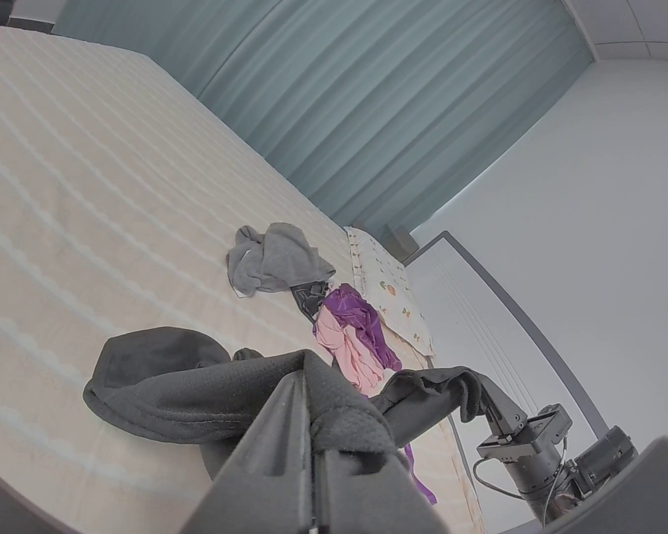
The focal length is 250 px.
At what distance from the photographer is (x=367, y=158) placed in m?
1.549

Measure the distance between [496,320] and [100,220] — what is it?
123.9 centimetres

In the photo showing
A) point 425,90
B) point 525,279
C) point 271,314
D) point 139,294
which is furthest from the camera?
point 425,90

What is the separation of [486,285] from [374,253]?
1.781 feet

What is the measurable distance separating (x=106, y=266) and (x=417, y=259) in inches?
59.76

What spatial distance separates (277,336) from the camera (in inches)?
19.19

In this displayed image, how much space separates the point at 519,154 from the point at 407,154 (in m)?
0.779

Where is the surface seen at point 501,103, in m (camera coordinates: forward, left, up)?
(1.352, -1.172, 1.087)

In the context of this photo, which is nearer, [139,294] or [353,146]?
[139,294]

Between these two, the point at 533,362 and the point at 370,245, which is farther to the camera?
the point at 370,245

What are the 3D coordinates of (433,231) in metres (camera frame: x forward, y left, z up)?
(1.657, -0.674, 0.235)

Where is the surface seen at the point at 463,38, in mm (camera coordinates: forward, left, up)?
(1134, -853, 1404)

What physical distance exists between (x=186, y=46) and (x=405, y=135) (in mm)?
1522

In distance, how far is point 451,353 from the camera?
99.4 cm

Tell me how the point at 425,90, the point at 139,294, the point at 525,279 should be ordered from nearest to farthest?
the point at 139,294 → the point at 525,279 → the point at 425,90

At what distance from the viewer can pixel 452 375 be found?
240 mm

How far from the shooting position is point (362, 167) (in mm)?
1582

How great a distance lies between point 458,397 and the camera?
24.4 centimetres

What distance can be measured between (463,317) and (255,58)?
179.0 cm

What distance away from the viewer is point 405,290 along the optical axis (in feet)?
3.913

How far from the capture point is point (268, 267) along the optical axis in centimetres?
49.6

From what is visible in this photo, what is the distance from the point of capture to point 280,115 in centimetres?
137.5

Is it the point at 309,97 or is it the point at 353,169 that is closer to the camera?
the point at 309,97
